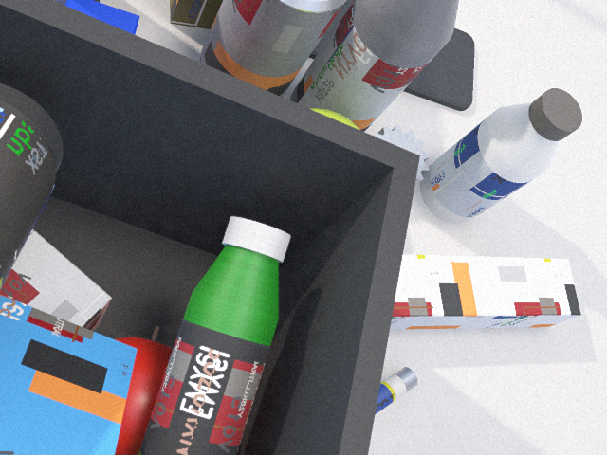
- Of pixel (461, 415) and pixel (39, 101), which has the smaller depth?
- Going with pixel (39, 101).
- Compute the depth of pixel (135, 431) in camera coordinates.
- 34.6cm or so.
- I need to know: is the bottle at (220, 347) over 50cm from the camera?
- no
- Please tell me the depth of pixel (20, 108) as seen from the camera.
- It's 30.6cm away.
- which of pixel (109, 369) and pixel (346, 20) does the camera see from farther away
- Pixel (346, 20) is further.
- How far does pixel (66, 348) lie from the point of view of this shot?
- 32.9cm, roughly.
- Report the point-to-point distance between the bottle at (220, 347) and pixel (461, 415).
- roughly 23.7cm
